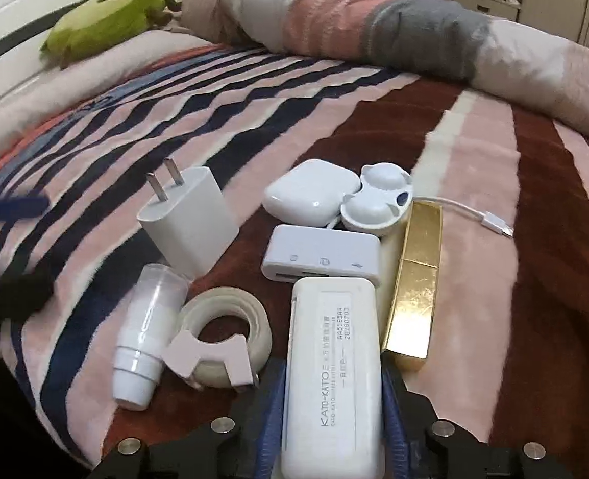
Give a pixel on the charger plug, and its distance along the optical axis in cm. [186, 226], 14.4cm
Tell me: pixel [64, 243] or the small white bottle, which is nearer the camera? the small white bottle
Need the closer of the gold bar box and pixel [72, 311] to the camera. the gold bar box
